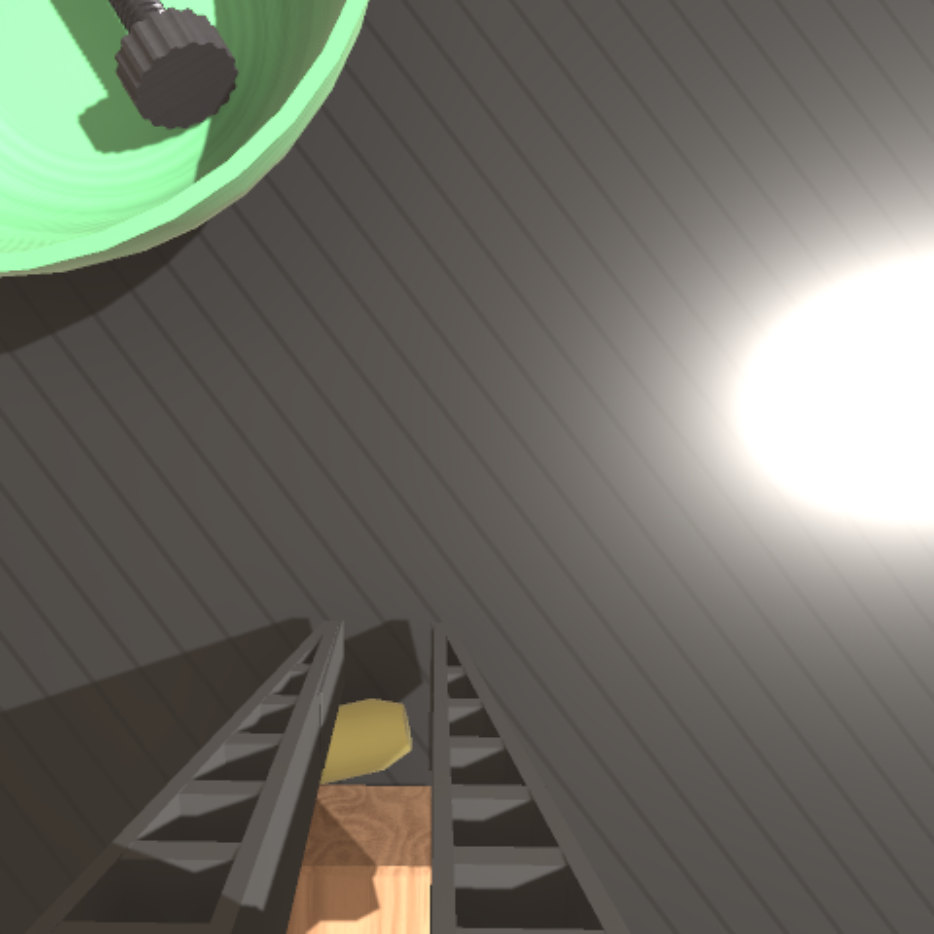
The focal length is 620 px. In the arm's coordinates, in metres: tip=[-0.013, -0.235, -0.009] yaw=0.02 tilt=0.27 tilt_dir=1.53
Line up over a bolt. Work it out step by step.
Bolt: at (172, 63)
Spot straight below the gripper: (389, 643)
Offset right in the picture ~ -0.045 m
Offset up in the picture ~ 0.126 m
Picture right, in the arm's axes = (cos(yaw), sin(yaw)) = (cos(0.02), sin(0.02)) = (1.000, 0.020)
Picture up, in the arm's axes = (-sin(yaw), cos(yaw)) = (-0.020, 1.000)
Move = offset right * picture right + offset up * picture up = -0.045 * (1.000, 0.020) + 0.126 * (-0.020, 1.000) = (-0.048, 0.125) m
Goal = tip + move = (-0.013, -0.235) + (-0.048, 0.125) = (-0.061, -0.110) m
Distance to move = sqrt((-0.048)**2 + 0.125**2) = 0.134 m
Lined up before the move (within 0.02 m)? 0.134 >= 0.02, so no
